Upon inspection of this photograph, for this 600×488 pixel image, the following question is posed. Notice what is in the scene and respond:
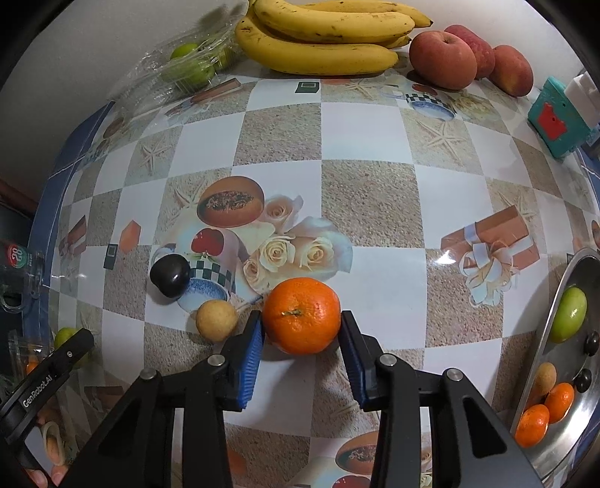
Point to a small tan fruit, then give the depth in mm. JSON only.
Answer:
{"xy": [216, 320], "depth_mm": 118}

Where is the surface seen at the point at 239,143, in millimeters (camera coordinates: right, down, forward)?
(-47, -92, 164)

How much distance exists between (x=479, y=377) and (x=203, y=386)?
6.43 inches

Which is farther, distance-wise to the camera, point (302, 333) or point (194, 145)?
point (194, 145)

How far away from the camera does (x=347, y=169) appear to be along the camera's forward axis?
0.146 meters

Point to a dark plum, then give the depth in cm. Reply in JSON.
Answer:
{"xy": [171, 275], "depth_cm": 12.8}

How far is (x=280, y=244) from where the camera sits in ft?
0.469

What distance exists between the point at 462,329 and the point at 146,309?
0.226 m

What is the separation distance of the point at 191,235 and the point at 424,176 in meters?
0.172

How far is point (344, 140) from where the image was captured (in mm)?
151

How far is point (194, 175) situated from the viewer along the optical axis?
16.5 cm

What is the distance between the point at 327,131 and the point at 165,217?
14.5 centimetres

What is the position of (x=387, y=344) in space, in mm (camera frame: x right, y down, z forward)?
(52, 51, 121)

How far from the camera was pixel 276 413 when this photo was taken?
4.74 inches

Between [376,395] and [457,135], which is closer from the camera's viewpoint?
[376,395]

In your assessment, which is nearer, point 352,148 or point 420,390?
point 420,390

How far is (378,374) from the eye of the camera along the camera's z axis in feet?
0.242

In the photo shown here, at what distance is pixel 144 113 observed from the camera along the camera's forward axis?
213mm

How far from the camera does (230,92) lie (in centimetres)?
18.6
